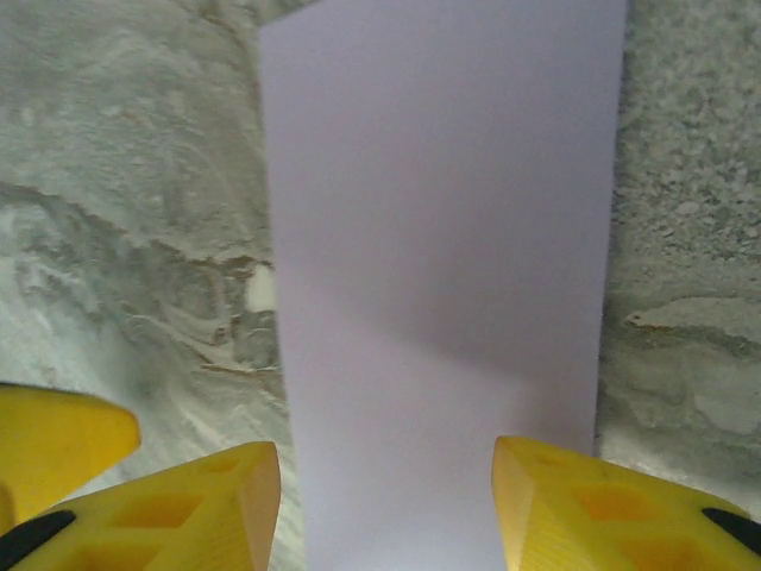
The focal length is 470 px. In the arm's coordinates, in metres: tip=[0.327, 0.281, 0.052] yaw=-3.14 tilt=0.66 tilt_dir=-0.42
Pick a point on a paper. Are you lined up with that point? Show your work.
Paper: at (442, 131)
Going straight down, the gripper lands at: (464, 400)
Error right in the image ≈ -0.006 m
Error up in the image ≈ 0.068 m
Image right, in the arm's axes = (cos(yaw), sin(yaw)) = (cos(-3.14), sin(-3.14)) = (-1.000, -0.002)
Image up, in the arm's axes = (-sin(yaw), cos(yaw)) = (0.002, -1.000)
Move = error right × image right + error up × image up = -0.006 × (-1.000, -0.002) + 0.068 × (0.002, -1.000) = (0.006, -0.068) m
Target = tip + move = (0.327, 0.281) + (0.006, -0.068) = (0.333, 0.213) m
Distance to move = √(0.006² + (-0.068)²) = 0.068 m
Lined up (within 0.02 m)? 0.068 ≥ 0.02, so no
